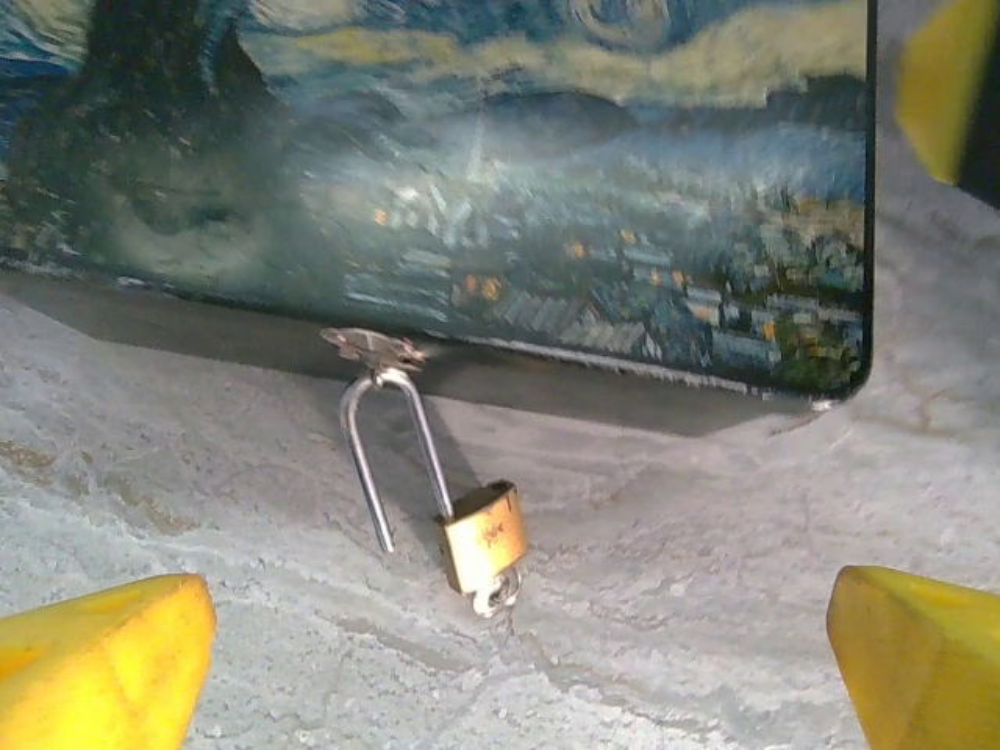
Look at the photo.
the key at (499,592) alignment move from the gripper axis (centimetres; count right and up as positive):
[-0.5, -8.4]
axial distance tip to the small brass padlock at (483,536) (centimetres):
8.3
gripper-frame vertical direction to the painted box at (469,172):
up
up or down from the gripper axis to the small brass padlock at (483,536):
down
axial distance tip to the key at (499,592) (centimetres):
8.7
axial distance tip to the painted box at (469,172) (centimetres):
8.8
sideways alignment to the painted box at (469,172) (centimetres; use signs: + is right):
-1.2
